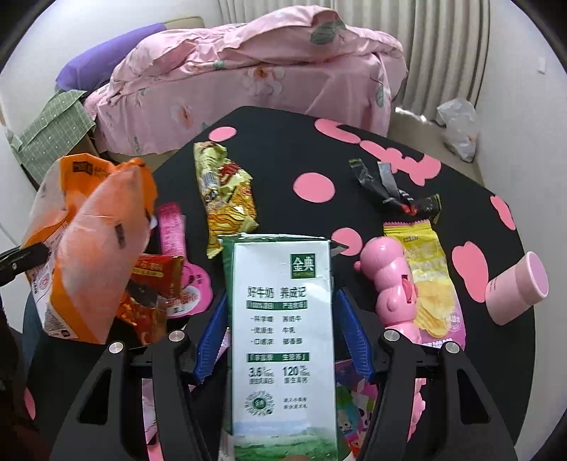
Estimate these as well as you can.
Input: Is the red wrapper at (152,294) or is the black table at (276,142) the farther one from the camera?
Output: black table
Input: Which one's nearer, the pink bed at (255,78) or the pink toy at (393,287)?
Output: pink toy
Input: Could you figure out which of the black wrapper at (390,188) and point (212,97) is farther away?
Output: point (212,97)
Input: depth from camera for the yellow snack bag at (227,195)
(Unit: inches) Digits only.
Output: 6.8
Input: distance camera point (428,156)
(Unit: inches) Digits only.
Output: 10.8
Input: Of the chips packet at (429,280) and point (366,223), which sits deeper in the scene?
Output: point (366,223)
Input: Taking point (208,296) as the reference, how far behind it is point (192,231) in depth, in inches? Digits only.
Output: 2.0
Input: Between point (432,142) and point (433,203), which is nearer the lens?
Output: point (433,203)
